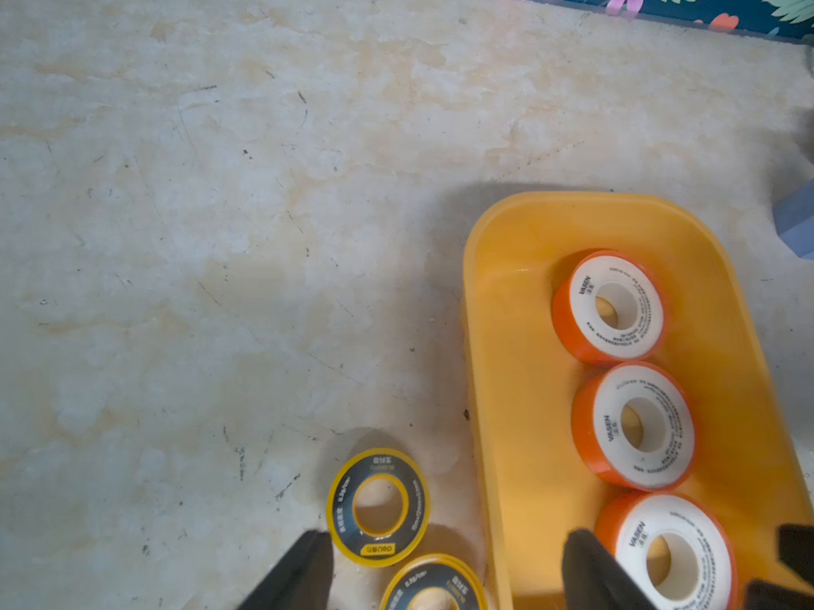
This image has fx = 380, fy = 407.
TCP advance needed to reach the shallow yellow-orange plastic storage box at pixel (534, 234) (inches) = 7
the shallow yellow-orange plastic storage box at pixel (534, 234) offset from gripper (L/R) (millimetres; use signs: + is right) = 49
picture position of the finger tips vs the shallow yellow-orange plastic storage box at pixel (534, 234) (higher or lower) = lower
